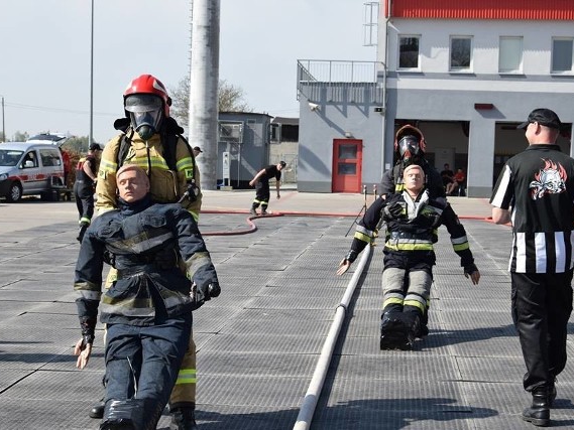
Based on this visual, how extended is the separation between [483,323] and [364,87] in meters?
30.6

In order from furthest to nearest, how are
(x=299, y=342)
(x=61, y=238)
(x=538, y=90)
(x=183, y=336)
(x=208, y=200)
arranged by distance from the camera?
(x=538, y=90) → (x=208, y=200) → (x=61, y=238) → (x=299, y=342) → (x=183, y=336)

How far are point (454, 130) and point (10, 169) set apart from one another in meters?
21.5

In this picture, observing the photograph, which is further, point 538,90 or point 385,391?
point 538,90

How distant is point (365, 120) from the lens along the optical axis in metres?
39.5

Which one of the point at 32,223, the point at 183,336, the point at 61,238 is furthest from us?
the point at 32,223

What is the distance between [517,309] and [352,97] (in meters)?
34.0

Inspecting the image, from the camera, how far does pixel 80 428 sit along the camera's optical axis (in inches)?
220

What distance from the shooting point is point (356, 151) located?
131 feet

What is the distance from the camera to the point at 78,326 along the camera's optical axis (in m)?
8.84

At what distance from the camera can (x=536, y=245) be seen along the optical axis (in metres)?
5.95

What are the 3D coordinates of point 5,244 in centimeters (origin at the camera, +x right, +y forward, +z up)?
(-475, 1655, -49)

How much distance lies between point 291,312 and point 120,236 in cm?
487

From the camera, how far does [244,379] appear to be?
6928 mm

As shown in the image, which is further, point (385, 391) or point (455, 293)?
point (455, 293)

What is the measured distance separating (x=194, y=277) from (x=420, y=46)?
115 ft

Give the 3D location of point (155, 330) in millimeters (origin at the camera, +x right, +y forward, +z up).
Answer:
(-684, 5117, -605)

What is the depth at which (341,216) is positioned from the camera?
2591 centimetres

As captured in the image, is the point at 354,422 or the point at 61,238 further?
the point at 61,238

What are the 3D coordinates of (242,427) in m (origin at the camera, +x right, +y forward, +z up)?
(-0.26, 5.70, -1.24)

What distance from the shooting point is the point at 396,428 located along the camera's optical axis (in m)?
5.72

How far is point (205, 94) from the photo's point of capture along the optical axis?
38.5 metres

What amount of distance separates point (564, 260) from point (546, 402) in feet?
2.81
